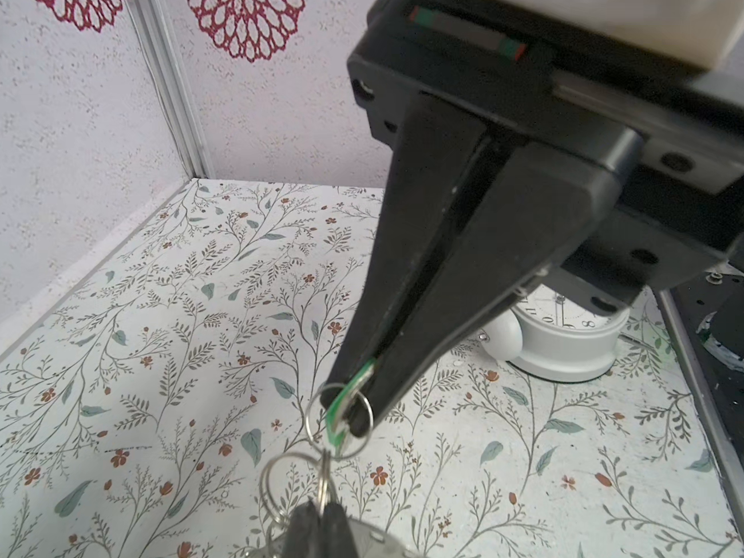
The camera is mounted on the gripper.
Suppose wrapping paper unrolled sideways across the frame reached the round white alarm clock seen at (566, 339) first and the green tag seen at (337, 432) second. Which edge, right or left, did it start at?
Right
If a torch held at the camera lights two identical objects, which ends up lit more strongly, the green tag seen at (337, 432) or the round white alarm clock seen at (566, 339)?
The green tag
If something is placed just right of the round white alarm clock seen at (566, 339) in the picture, is it on the side of the round white alarm clock seen at (566, 339) that faces the green tag seen at (337, 432)?
No
If the green tag seen at (337, 432) and the round white alarm clock seen at (566, 339) were lined up directly in front of the lens without changing how far each is from it, which would stay fully visible, the round white alarm clock seen at (566, 339) or the green tag seen at (337, 432)?
The green tag
